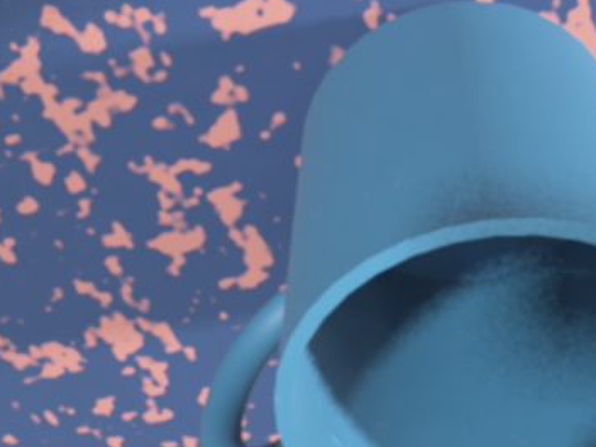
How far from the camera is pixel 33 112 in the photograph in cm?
24.7

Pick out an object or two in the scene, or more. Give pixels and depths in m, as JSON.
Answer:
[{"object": "mug", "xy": [485, 334], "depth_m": 0.242}]

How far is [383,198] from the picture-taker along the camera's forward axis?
6.47 inches

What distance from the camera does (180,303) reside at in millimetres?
277

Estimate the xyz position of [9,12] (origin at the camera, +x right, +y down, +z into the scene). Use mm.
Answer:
(-68, -50, 233)

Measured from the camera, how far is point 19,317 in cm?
28.3

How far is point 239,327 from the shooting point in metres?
0.28

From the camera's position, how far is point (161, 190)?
25.7 cm

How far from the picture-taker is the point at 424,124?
179 millimetres

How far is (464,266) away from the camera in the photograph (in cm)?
26.0
